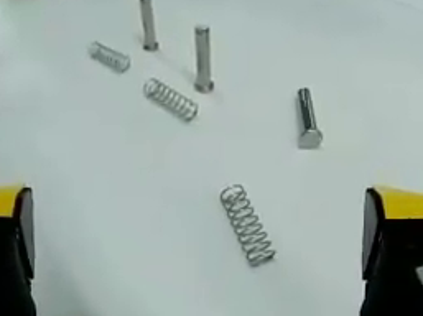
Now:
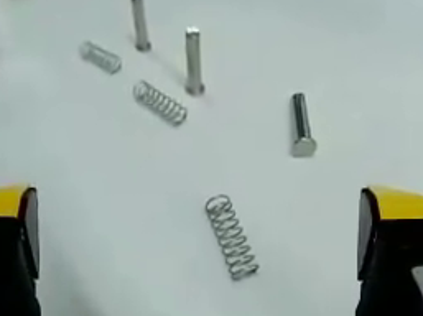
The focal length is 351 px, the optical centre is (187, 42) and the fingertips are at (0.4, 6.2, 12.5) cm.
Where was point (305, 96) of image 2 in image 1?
[310, 90]
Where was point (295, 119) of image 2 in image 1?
[301, 112]
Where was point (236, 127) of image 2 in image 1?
[245, 122]
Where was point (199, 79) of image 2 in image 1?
[209, 76]
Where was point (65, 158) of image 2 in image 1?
[72, 159]
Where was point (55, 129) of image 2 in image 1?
[65, 127]
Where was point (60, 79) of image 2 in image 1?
[68, 79]
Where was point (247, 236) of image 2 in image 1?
[262, 223]
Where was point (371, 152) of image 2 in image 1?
[373, 145]
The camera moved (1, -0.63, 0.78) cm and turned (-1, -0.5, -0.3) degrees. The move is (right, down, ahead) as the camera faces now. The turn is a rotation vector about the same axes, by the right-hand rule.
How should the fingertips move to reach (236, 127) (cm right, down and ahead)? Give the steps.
Match in image 1: (245, 122)
Lens distortion: small
Corrected for the turn = (245, 122) rotated by (1, 0.5, 0.3) degrees = (248, 116)
Disparity in x = 248 − 236 = 12 px
Pixels from centre = 248 − 187 = 61 px
Depth = (focal length × move right − pixels from centre × move ahead) ÷ disparity = (351 × 1 − 61 × 0.78) ÷ 12 = (351 − 47.58) ÷ 12 = 303.42 ÷ 12 = 25.3 cm
Right of the camera ≈ 3.6 cm
Down from the camera ≈ 6.3 cm
From the fingertips = (right, down, depth) − fingertips = (3.6, 6.3, 25.3) − (0.4, 6.2, 12.5) = (3.2, 0.1, 12.8) cm
Would closing now pinch that exact spot? no
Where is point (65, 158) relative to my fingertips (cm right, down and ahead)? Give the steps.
Match in image 1: (72, 159)
Lens distortion: too large to triangulate
Depth ≈ 23.5 cm
Right of the camera ≈ -8.9 cm
Down from the camera ≈ 8.5 cm
From the fingertips = (right, down, depth) − fingertips = (-8.9, 8.5, 23.5) − (0.4, 6.2, 12.5) = (-9.3, 2.3, 11.0) cm
Would closing now pinch that exact spot? no
